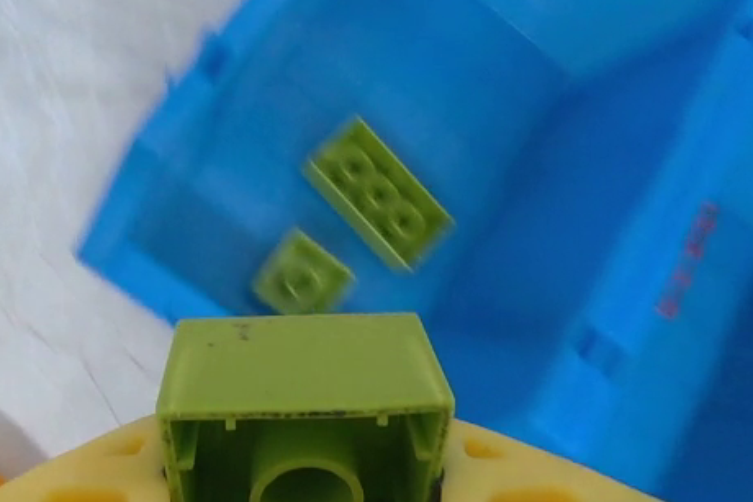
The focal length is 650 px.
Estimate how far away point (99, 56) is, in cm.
28.4
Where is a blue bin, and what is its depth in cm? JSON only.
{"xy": [593, 62], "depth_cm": 31.6}
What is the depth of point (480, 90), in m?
0.325
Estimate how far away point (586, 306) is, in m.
0.200
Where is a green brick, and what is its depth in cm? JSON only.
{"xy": [305, 422], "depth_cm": 6.8}
